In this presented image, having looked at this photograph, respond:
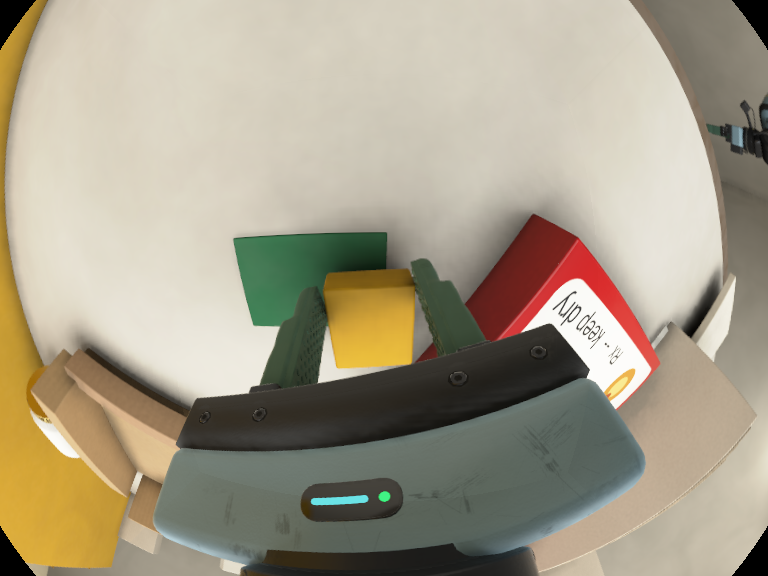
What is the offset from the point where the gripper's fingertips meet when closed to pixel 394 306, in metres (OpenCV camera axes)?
(0.015, 0.010, -0.003)

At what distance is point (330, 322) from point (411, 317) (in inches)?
1.81

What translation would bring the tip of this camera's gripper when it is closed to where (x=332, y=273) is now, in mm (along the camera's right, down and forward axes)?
(-21, -9, 5)

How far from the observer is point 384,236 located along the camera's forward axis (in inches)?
6.43

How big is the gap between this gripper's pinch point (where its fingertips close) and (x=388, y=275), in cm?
1.4

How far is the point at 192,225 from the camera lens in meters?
0.149

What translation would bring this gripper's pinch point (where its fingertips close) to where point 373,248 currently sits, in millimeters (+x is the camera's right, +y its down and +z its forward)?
(3, -25, 14)

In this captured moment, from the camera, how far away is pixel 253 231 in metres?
0.156

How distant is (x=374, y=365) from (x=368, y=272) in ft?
0.197

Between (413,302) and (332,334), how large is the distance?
0.051 m

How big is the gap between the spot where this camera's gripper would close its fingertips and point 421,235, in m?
0.049

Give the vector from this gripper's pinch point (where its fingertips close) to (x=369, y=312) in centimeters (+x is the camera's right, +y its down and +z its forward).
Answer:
(0.1, 1.3, -0.3)

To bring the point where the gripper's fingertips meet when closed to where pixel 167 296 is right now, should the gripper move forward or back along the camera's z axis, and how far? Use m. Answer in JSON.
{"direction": "forward", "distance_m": 0.020}

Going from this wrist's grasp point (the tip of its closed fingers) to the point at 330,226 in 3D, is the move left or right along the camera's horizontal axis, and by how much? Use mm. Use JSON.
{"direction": "left", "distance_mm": 23}

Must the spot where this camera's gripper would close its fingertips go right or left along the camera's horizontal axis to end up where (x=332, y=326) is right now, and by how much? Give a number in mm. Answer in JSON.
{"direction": "left", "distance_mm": 20}

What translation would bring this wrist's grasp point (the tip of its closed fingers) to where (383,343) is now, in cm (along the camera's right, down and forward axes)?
(0.9, 3.3, 0.9)

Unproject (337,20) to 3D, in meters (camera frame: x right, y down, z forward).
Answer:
(-0.026, -0.149, 0.098)

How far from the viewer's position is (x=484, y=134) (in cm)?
13.7

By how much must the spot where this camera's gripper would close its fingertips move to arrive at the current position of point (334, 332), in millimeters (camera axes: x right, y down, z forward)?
(-19, 26, 2)

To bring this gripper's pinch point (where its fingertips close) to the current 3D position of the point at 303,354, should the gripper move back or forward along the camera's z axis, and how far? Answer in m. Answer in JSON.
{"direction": "back", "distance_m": 0.048}
